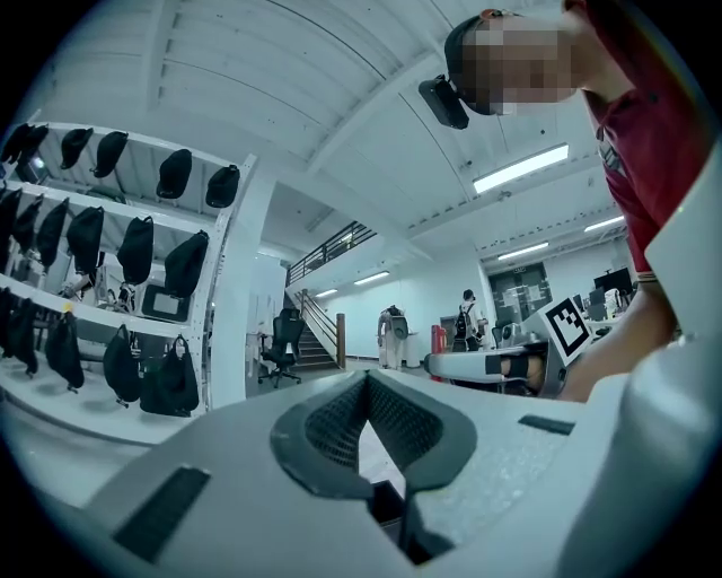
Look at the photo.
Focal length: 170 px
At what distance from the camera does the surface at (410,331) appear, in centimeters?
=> Roughly 387.2 cm from the viewpoint.
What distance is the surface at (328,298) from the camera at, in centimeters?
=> Depth: 579.2 cm.
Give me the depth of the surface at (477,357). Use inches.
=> Estimated at 5.6 in.
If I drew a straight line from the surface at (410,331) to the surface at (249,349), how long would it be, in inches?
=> It comes to 133.5 in.
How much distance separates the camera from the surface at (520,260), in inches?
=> The camera is 151.9 in from the surface at (520,260).
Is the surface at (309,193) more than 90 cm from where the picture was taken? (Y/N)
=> Y
